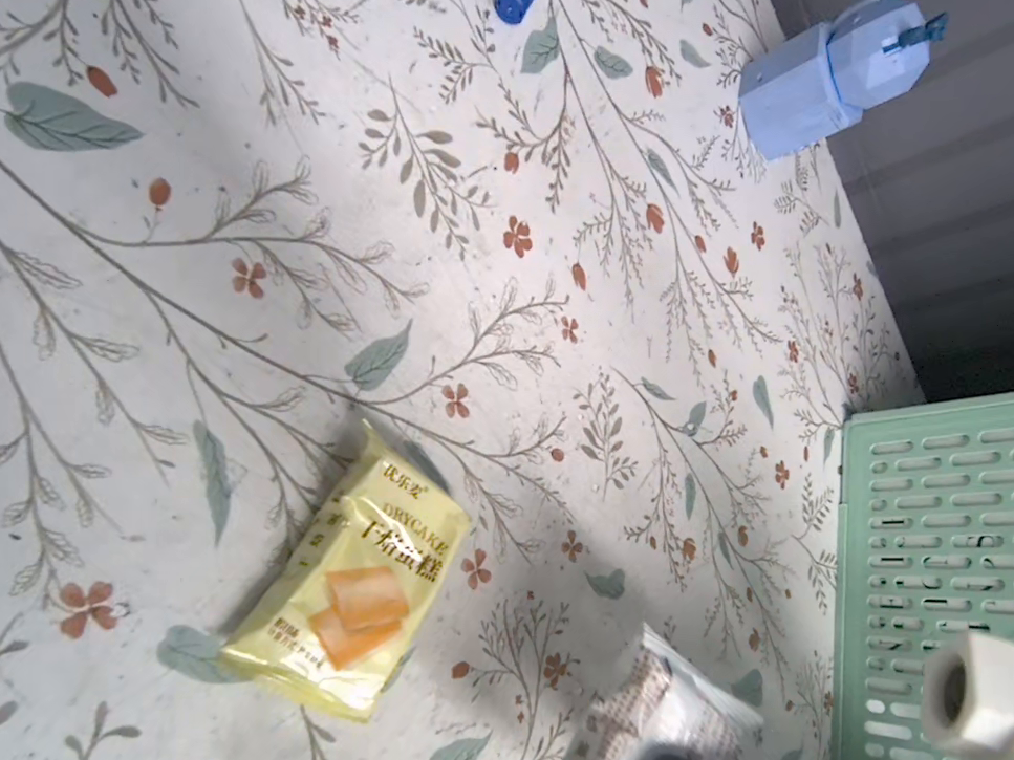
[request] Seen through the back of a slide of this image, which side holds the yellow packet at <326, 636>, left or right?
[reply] right
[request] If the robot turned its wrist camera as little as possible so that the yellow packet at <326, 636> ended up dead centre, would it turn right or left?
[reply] left
